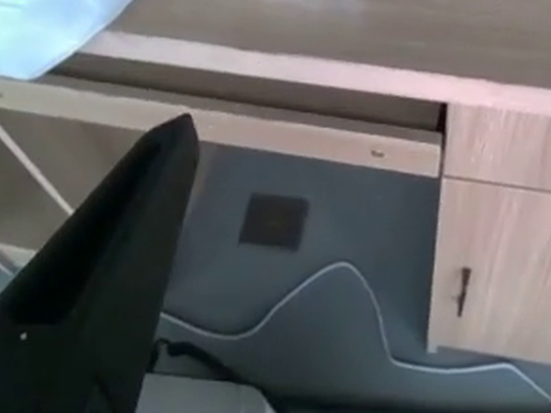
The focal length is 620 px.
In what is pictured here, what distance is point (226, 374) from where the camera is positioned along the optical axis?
1.03 m

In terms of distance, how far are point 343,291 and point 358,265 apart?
0.05 metres

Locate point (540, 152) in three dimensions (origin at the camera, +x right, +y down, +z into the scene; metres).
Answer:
(0.216, -0.043, 0.472)

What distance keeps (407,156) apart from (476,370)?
59.3 centimetres

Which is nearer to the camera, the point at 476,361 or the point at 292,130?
the point at 292,130

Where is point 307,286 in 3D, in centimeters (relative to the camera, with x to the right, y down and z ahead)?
(5.8, 13.6, 107.5)

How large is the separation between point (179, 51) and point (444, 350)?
0.71m

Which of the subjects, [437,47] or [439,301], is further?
[439,301]

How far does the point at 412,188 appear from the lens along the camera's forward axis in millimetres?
1122

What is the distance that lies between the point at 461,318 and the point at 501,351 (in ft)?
0.46

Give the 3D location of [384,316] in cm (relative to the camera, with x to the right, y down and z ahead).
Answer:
(18.3, 18.3, 102.5)

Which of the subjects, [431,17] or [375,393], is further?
[375,393]

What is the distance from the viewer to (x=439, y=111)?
50.0cm

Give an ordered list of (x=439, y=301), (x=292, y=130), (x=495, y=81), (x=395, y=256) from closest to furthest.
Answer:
(x=495, y=81) < (x=292, y=130) < (x=439, y=301) < (x=395, y=256)

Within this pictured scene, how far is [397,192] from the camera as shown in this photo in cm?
111.9

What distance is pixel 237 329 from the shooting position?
1.07 m

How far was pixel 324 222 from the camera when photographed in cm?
112.0

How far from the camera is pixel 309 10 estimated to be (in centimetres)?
46.9

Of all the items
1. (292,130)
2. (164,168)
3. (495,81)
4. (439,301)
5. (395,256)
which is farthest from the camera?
(395,256)

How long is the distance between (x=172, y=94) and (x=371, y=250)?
0.59 metres

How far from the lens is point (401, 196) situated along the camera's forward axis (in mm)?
1113

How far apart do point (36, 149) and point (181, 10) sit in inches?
15.47

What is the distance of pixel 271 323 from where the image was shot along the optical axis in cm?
106.0
